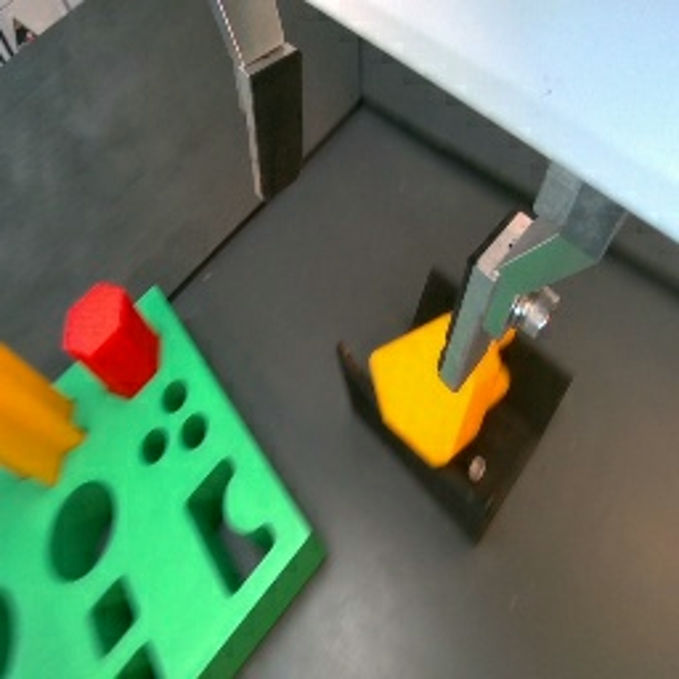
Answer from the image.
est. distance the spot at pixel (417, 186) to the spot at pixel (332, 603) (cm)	31
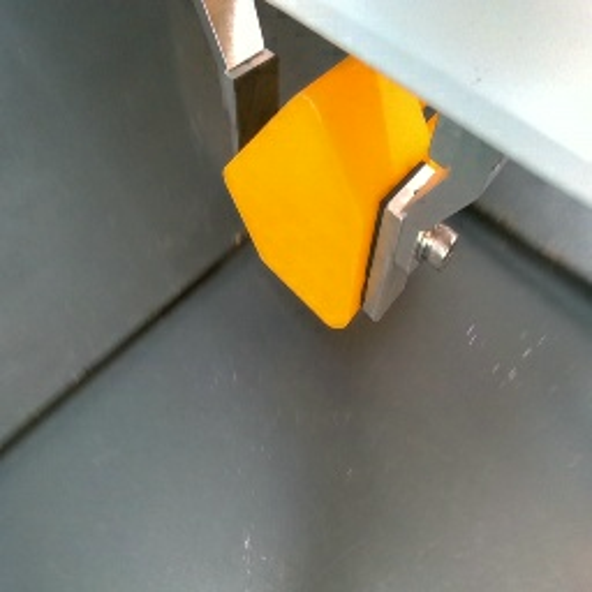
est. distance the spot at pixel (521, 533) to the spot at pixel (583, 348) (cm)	8
